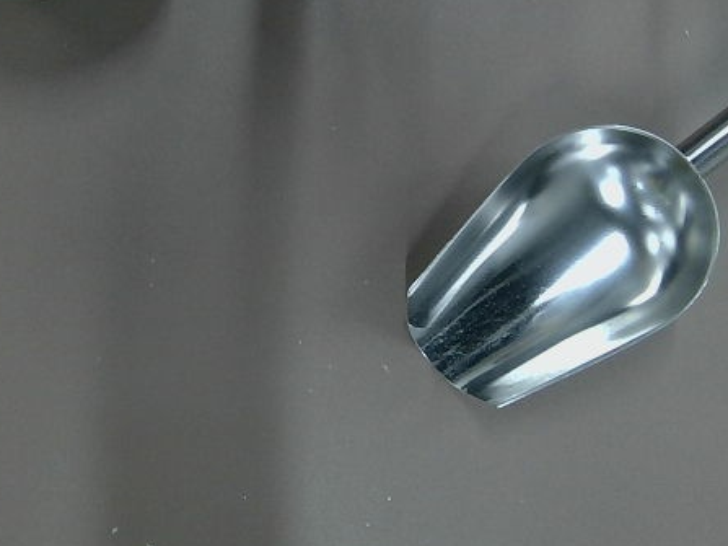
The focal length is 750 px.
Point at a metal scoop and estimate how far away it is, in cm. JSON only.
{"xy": [588, 250], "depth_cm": 35.3}
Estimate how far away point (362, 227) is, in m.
0.373
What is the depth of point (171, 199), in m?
0.373
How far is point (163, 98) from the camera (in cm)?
37.5
